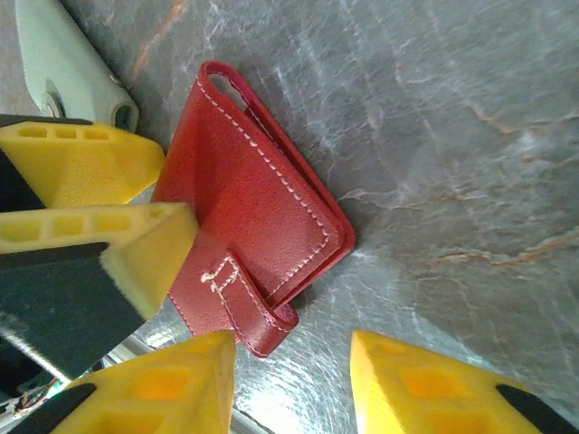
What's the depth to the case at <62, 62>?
Roughly 179 mm.
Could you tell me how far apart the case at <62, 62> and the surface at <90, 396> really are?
Roughly 181 mm.
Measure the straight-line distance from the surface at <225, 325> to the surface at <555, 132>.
Roughly 123 mm.
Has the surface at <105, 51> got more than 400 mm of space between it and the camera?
No.
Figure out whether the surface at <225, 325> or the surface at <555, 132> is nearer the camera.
The surface at <555, 132>.
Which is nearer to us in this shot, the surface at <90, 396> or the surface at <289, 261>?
The surface at <90, 396>.
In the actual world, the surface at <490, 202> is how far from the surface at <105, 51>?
Roughly 189 mm.
